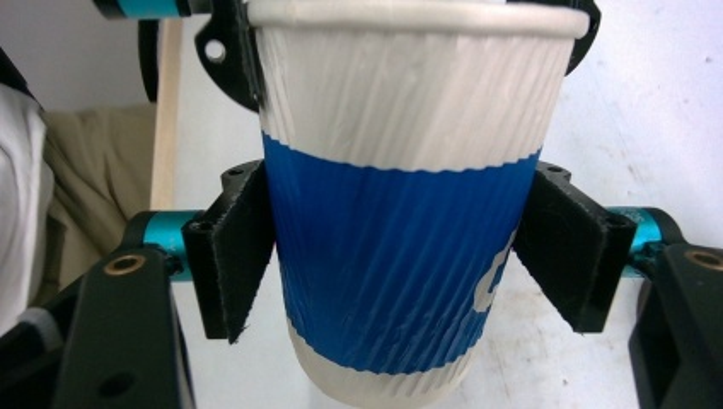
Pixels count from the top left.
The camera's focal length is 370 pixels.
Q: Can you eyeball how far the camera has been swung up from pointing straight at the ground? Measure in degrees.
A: 24
